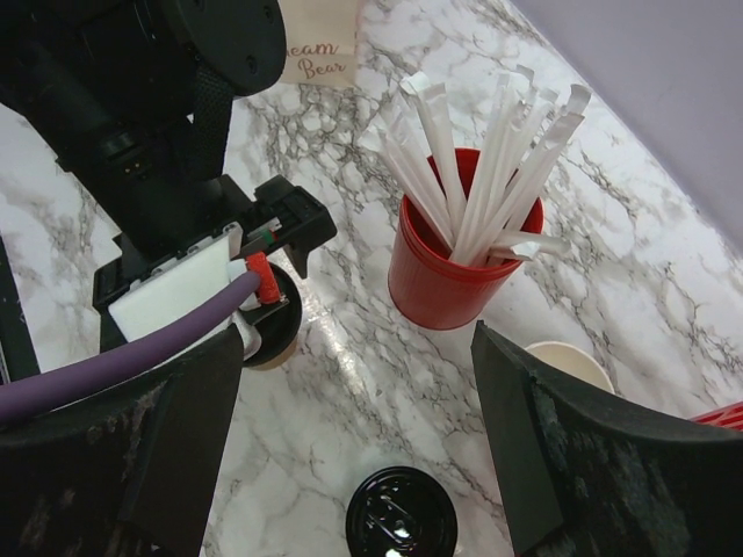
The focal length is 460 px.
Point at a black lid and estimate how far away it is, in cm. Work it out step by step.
Position in the image: (401, 511)
Edge pixels: (347, 511), (454, 511)
Size in the image = 454 - 347 = 107 px
Physical size ≈ 8.6 cm
Distance = focal length · physical size / size in the image = 460 · 8.6 / 107 = 37.0 cm
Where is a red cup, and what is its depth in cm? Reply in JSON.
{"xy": [437, 293], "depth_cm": 37.1}
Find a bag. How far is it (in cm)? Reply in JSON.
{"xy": [320, 26], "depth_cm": 49.6}
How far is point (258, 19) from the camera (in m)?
0.173
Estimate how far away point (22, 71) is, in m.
0.172
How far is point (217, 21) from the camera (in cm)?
15.5
